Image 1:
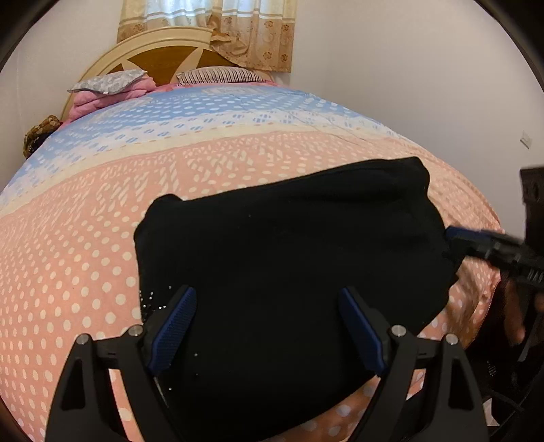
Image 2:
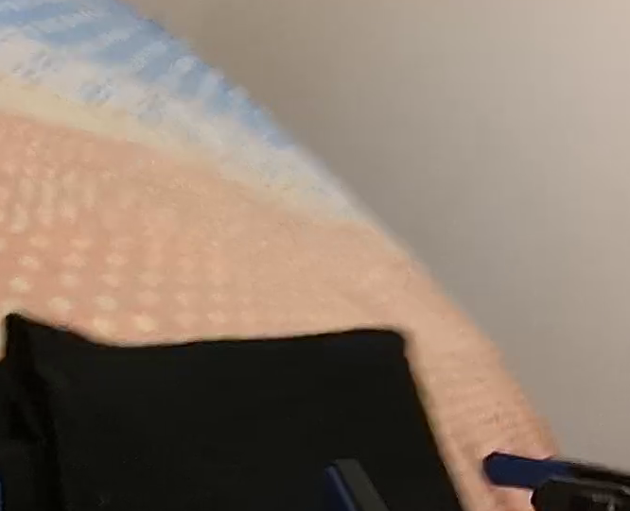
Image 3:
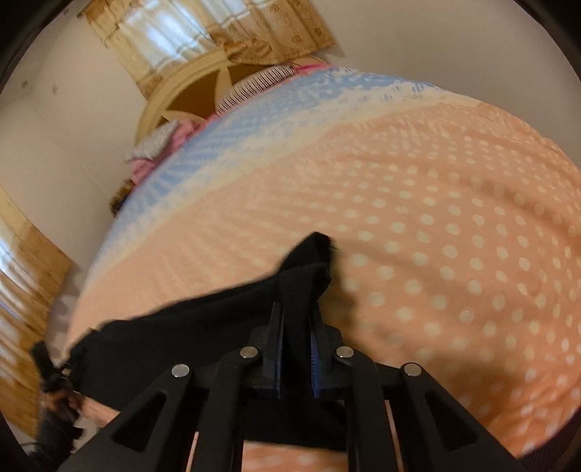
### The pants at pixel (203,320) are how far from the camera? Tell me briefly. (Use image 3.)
It's about 0.187 m away.

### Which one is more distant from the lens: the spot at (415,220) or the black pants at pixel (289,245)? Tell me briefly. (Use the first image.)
Farther: the spot at (415,220)

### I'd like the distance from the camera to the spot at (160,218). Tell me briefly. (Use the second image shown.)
It's about 0.387 m away.

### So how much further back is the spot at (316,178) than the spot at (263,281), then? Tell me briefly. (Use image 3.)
0.071 m, approximately.

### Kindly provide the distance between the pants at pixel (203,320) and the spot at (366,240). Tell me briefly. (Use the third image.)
About 0.155 m apart.

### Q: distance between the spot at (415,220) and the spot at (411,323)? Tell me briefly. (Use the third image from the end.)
Around 0.112 m, point to point.

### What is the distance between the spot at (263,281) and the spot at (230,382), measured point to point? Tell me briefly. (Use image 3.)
About 0.124 m, straight-line.

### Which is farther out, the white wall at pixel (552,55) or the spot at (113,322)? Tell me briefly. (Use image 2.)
The white wall at pixel (552,55) sits farther back.

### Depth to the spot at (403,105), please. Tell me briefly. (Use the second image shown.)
Estimated at 1.672 m.

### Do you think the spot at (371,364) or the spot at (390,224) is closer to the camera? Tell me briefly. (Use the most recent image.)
Looks like the spot at (371,364).

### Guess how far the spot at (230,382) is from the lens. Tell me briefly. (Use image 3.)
Depth: 0.059 m.

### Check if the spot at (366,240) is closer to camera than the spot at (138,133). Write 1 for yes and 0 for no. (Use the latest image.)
1

